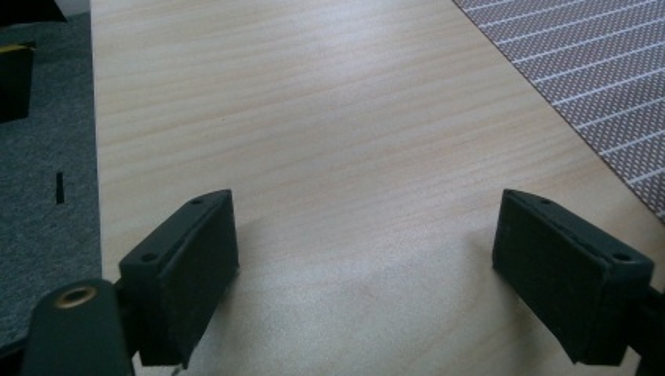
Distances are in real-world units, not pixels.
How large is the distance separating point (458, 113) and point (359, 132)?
0.130 feet

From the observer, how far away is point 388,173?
0.386ft

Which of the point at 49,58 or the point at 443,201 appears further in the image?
the point at 49,58

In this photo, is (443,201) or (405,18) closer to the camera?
(443,201)

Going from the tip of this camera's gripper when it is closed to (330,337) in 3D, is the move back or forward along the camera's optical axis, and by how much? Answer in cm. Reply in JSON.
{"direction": "back", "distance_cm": 2.2}

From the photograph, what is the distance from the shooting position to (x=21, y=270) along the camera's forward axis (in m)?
0.748

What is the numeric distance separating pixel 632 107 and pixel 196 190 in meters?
0.168

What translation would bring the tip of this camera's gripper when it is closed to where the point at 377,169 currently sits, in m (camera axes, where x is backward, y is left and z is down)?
(-0.005, -0.006, -0.014)

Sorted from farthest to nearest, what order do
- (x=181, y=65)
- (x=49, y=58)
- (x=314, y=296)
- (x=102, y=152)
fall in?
(x=49, y=58)
(x=181, y=65)
(x=102, y=152)
(x=314, y=296)

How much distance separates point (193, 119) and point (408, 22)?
106 mm

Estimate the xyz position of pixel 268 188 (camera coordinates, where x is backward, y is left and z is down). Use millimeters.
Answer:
(-114, 22, 0)

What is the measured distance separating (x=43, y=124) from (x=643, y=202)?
4.128ft

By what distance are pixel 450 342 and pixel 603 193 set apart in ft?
0.246

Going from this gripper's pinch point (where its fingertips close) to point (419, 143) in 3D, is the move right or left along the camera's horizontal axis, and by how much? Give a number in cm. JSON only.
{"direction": "right", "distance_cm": 2.2}

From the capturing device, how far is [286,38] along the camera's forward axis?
0.499 ft

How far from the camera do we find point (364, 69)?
14.3 cm

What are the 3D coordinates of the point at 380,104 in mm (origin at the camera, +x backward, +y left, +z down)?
(-133, -18, -33)

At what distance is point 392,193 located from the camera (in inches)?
4.48

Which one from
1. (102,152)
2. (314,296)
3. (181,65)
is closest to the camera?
(314,296)

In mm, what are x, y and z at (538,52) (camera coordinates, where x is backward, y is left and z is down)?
(-148, -90, -59)

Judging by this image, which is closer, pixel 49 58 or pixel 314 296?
pixel 314 296

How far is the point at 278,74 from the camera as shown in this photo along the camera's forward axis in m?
0.141

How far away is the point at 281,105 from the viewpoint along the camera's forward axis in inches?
5.21

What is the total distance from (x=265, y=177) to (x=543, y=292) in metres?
0.085

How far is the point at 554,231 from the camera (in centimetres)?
6.9

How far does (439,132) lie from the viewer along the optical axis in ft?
0.415

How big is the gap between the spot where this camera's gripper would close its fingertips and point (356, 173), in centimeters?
1.3
